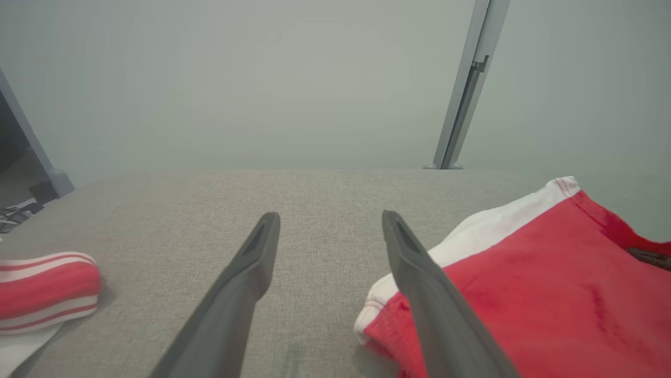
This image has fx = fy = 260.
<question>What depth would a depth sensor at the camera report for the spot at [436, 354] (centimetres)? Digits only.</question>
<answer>6.1</answer>
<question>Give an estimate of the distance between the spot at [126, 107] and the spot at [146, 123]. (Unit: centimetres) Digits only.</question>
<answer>4.8</answer>
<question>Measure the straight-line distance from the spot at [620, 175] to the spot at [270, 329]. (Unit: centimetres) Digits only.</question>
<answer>110.7</answer>
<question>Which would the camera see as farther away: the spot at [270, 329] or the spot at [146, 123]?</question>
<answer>spot at [146, 123]</answer>
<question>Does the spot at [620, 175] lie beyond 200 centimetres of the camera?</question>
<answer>No.</answer>
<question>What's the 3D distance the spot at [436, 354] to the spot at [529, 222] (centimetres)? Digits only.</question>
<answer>24.4</answer>
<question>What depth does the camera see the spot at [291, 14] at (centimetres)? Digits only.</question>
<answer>48.6</answer>
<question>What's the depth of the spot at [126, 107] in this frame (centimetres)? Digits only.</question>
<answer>55.0</answer>
